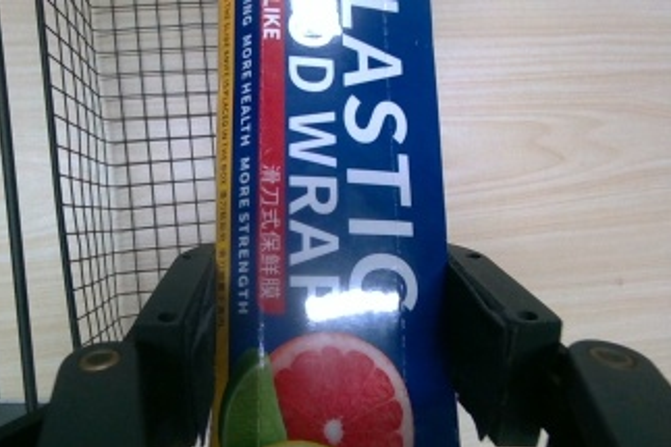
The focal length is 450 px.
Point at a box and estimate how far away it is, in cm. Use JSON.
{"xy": [335, 400], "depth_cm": 7.8}
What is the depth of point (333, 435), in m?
0.077
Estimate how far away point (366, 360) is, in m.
0.081
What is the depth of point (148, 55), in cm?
26.3
